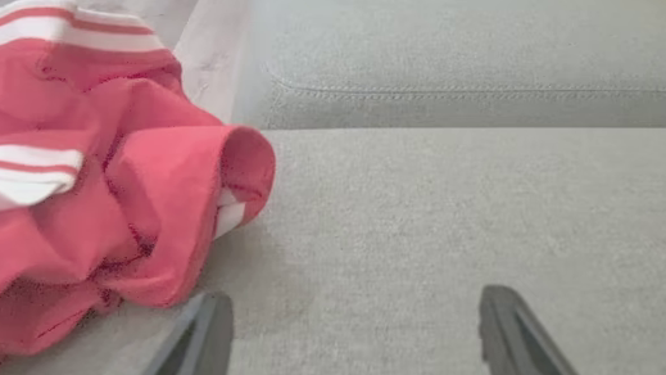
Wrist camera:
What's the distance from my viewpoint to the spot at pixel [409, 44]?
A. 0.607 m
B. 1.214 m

A.

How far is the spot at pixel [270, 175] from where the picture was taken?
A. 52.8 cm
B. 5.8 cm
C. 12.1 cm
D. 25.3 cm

D.

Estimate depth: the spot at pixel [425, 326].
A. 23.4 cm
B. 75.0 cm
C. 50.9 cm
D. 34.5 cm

A.

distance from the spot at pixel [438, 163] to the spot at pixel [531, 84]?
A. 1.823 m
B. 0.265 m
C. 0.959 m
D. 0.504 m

B.

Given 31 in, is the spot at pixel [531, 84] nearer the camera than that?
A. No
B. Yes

B.

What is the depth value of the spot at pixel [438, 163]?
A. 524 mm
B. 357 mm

B.

